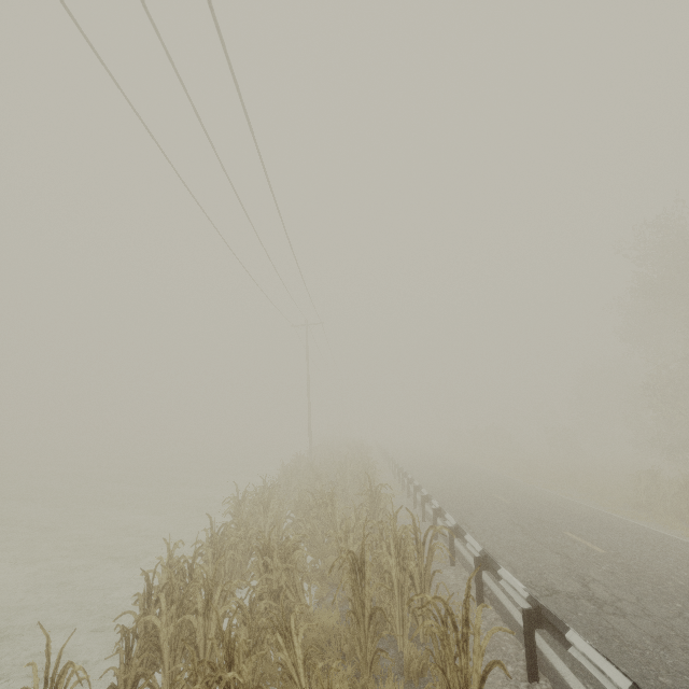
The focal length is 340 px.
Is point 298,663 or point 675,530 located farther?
point 675,530

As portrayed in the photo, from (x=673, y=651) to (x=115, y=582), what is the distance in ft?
37.9

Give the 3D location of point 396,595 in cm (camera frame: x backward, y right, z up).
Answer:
(-564, 86, -412)

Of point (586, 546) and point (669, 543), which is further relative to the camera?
point (669, 543)

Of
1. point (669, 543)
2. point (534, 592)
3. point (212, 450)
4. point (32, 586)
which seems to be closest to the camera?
point (534, 592)

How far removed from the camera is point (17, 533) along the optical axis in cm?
1279

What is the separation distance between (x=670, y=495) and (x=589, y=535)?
8.54 m

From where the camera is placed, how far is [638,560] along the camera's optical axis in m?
8.67

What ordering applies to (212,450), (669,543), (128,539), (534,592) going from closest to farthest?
(534,592), (669,543), (128,539), (212,450)

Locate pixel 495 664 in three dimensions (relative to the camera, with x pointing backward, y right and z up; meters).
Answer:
(-3.61, 1.59, -3.36)

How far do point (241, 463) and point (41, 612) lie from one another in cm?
2579

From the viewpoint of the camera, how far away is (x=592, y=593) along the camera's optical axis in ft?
22.9

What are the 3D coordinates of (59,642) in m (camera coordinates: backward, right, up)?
(-6.50, -5.38, -5.62)

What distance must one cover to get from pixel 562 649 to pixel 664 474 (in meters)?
28.8

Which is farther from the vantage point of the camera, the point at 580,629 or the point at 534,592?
the point at 534,592

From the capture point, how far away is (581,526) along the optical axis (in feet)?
37.7

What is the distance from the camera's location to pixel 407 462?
2997 cm

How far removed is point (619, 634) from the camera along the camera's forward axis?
18.5ft

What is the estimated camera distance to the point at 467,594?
3.77 m

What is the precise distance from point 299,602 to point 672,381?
26.5 meters

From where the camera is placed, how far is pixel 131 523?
46.0ft

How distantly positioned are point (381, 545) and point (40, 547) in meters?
12.1

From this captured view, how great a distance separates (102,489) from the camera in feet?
68.3
